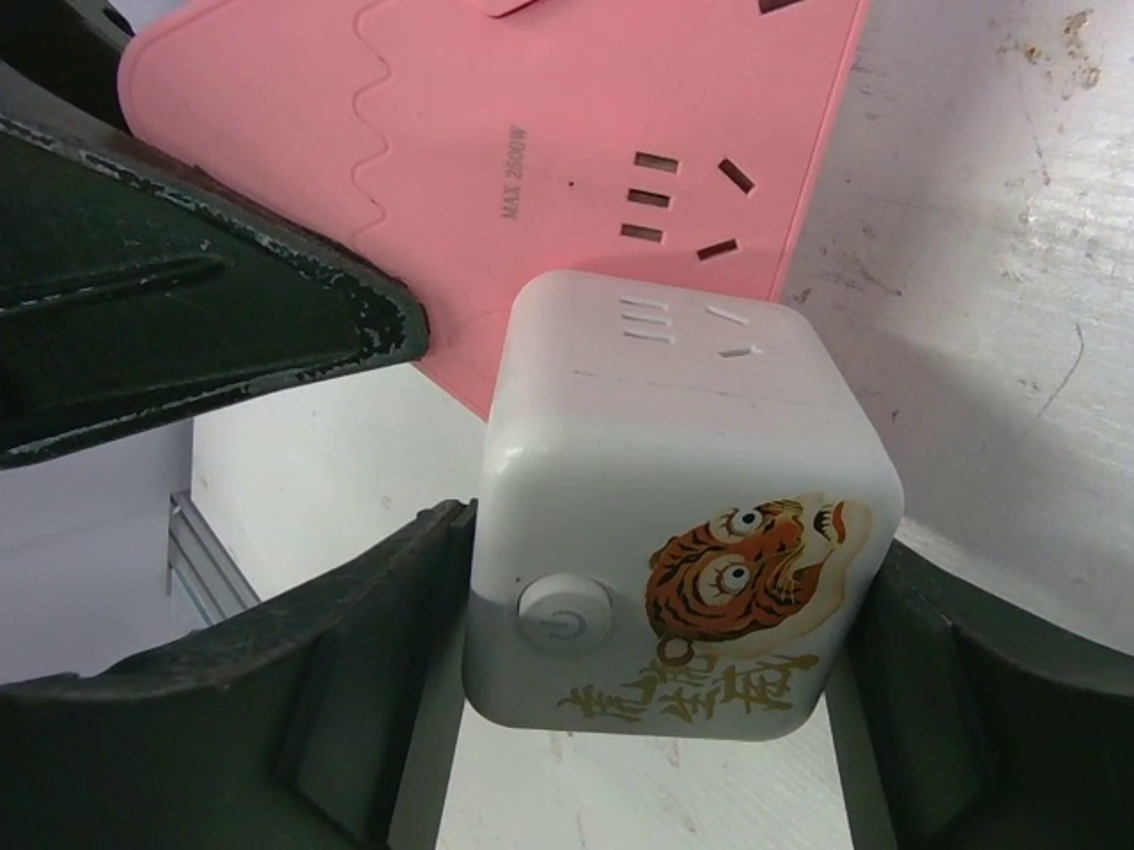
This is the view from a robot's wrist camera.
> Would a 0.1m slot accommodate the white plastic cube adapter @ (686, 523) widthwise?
yep
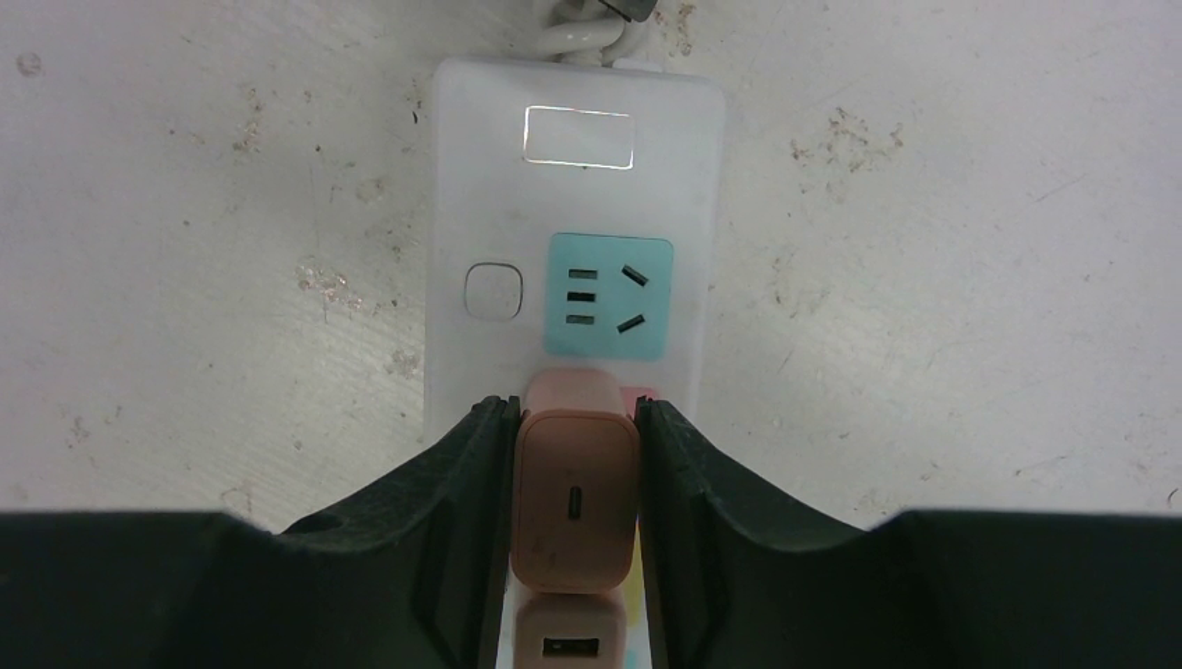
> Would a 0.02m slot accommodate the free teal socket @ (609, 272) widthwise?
nope
